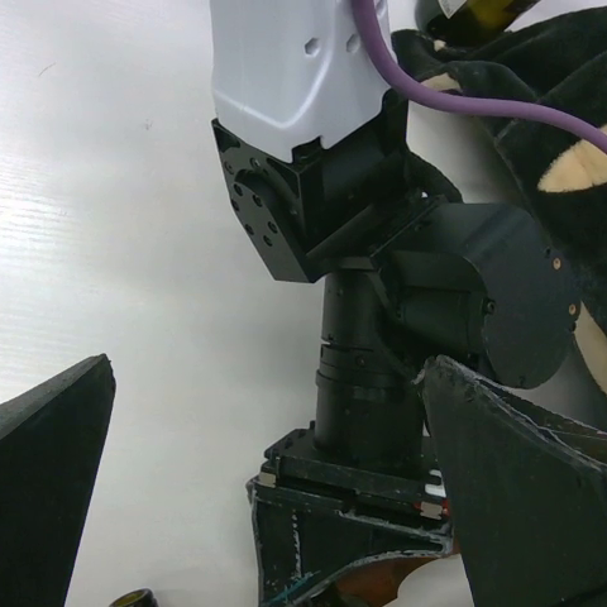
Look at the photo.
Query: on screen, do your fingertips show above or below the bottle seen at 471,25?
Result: below
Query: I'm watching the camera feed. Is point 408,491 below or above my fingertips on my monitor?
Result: below
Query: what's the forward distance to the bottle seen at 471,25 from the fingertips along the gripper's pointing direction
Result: 36.9 centimetres
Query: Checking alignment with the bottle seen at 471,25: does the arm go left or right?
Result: right
